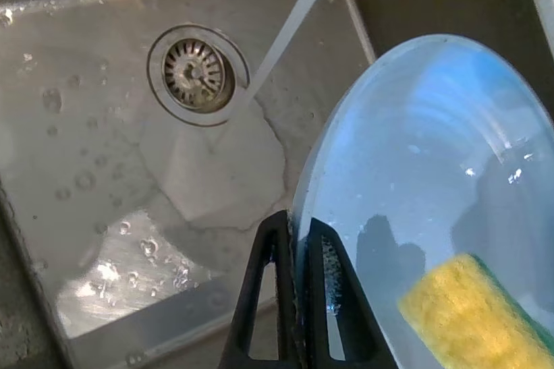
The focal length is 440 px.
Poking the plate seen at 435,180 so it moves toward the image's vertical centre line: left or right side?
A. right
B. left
A
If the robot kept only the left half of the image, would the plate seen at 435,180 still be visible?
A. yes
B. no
B
